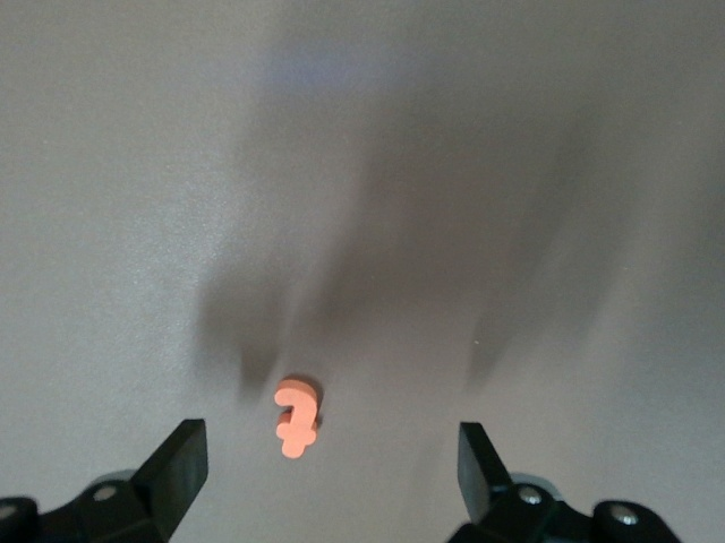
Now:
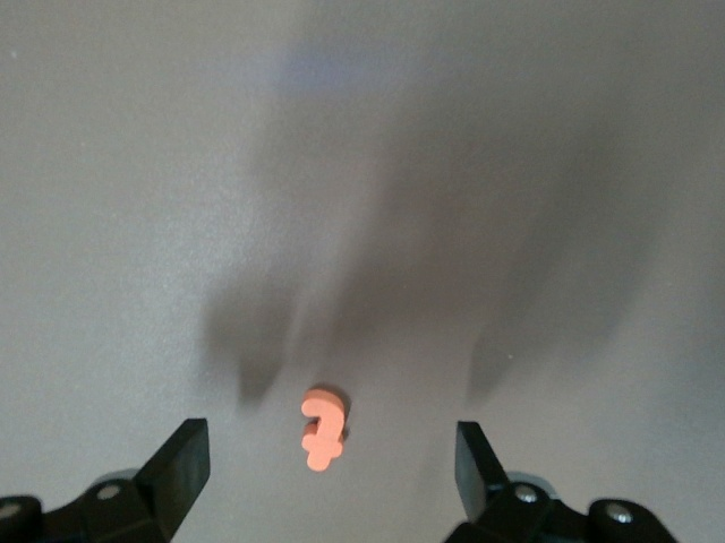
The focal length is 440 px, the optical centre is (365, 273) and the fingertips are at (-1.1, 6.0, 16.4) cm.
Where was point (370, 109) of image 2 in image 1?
[355, 104]
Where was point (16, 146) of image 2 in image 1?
out of view
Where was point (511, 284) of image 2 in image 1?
[502, 272]
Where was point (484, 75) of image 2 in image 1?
[468, 70]
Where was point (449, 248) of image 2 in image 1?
[438, 238]
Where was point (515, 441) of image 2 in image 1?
[508, 429]
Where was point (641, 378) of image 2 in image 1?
[622, 360]
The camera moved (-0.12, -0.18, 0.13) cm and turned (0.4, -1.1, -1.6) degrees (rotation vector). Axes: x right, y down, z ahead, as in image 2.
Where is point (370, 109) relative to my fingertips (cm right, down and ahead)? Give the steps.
Same point in image 1: (355, 104)
Lens distortion: small
Without the rotation = (355, 104) rotated by (-0.4, 1.1, 1.6) degrees = (368, 107)
Shift in x = 368 − 370 = -2 px, too small to triangulate
Depth by eye ≈ 15.5 cm
Right of the camera = (x − centre x) × depth / focal length = (370 − 365) × 15.5 / 440 = 0.2 cm
Down from the camera = (y − centre y) × depth / focal length = (109 − 273) × 15.5 / 440 = -5.8 cm
Offset = (right, down, depth) − fingertips = (0.2, -5.8, 15.5) − (-1.1, 6.0, 16.4) = (1.3, -11.8, -0.9) cm
Between the fingers? no
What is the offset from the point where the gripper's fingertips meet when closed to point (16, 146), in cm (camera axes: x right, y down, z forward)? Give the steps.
Same point in image 1: out of view, so can't triangulate
Depth by eye ≈ 15.4 cm
Right of the camera ≈ -12.4 cm
Down from the camera ≈ -4.5 cm
Offset = (right, down, depth) − fingertips = (-12.4, -4.5, 15.4) − (-1.1, 6.0, 16.4) = (-11.3, -10.5, -1.0) cm
Between the fingers? no
